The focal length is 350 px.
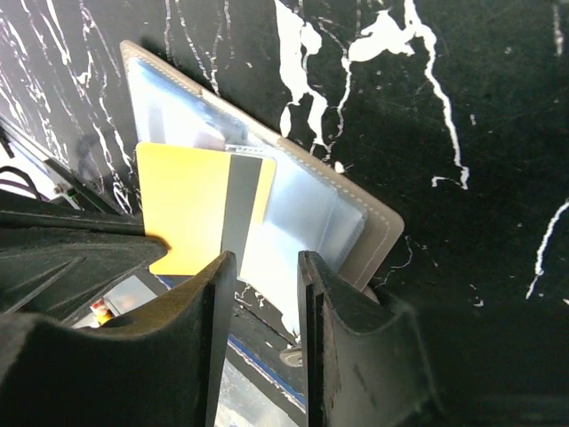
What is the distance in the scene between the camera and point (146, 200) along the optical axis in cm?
15.1

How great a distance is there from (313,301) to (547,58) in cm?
8.1

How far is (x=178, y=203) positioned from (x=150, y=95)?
2.05 inches

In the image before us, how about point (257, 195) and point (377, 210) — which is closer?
point (377, 210)

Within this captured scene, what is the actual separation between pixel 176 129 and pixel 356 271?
0.10 m

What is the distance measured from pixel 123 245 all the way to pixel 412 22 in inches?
5.53

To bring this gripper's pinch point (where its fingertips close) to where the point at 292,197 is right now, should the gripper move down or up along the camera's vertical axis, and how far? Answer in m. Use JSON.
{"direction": "up", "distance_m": 0.025}

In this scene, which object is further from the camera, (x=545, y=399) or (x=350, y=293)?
(x=350, y=293)

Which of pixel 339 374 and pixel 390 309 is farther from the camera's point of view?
pixel 390 309

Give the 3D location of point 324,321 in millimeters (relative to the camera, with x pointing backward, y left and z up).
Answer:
(-86, -10, -26)

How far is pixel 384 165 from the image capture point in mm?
113

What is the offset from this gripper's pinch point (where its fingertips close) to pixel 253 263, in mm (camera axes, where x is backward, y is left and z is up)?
(-38, 9, -8)

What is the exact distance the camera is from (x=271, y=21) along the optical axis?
4.49 inches

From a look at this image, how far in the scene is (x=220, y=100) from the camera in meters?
0.15

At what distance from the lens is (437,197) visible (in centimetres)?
10.7

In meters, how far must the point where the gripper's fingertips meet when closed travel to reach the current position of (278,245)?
0.02

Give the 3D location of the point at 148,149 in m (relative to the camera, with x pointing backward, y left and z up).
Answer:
(-0.133, 0.052, 0.025)

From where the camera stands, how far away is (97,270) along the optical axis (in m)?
0.16

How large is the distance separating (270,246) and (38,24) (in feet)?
0.77

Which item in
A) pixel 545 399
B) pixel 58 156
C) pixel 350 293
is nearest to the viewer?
pixel 545 399

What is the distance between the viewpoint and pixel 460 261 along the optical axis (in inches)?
4.44

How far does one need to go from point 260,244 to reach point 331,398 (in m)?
0.10

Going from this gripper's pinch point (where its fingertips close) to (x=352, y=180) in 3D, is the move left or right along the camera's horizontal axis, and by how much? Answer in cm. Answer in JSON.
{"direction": "right", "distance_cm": 3.2}

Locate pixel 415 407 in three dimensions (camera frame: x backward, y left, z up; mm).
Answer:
(-41, -15, -22)

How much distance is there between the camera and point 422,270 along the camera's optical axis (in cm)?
12.5

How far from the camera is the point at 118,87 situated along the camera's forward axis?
210 mm

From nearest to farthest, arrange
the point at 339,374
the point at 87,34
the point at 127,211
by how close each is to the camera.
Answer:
1. the point at 339,374
2. the point at 87,34
3. the point at 127,211
